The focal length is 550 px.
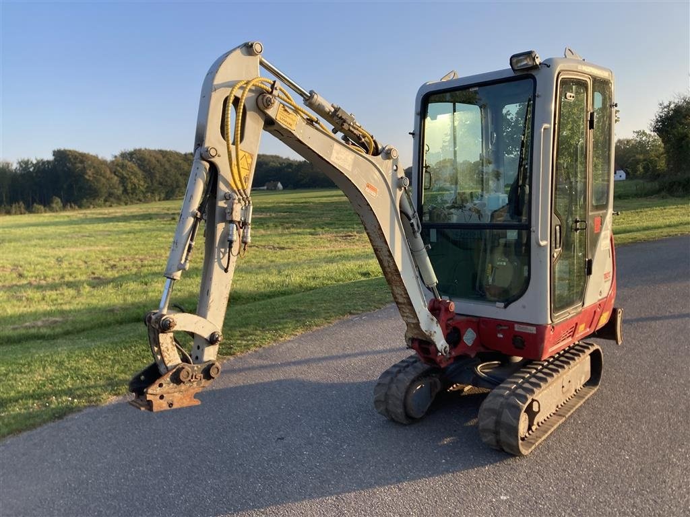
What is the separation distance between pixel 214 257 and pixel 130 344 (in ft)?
17.0

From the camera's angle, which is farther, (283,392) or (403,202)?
(283,392)

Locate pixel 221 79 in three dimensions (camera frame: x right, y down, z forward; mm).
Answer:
(-744, -1081, 3307)

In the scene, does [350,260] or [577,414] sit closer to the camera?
[577,414]

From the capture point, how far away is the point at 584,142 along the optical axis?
4941 mm

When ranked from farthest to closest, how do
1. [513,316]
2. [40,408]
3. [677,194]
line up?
[677,194]
[40,408]
[513,316]

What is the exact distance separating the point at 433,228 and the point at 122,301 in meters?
9.06

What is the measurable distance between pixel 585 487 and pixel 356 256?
15.1 metres

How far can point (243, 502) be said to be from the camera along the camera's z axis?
3.93 metres

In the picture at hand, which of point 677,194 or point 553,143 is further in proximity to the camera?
point 677,194

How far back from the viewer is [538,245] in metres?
4.58

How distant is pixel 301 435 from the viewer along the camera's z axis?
488cm

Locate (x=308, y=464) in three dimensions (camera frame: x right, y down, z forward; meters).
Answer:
(-0.29, 1.65, 4.39)

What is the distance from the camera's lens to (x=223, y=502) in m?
3.94

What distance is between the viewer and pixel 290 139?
12.2 feet

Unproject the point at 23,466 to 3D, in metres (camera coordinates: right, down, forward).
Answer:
(-2.71, 1.76, 4.63)

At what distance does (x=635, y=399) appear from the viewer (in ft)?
17.6

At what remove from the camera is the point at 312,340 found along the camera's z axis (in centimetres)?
784

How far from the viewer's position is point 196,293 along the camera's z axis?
12.3 meters

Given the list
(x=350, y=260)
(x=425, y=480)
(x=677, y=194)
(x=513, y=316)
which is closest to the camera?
(x=425, y=480)

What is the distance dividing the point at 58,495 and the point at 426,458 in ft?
9.33

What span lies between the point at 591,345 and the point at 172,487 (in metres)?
4.17

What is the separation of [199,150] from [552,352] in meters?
3.51
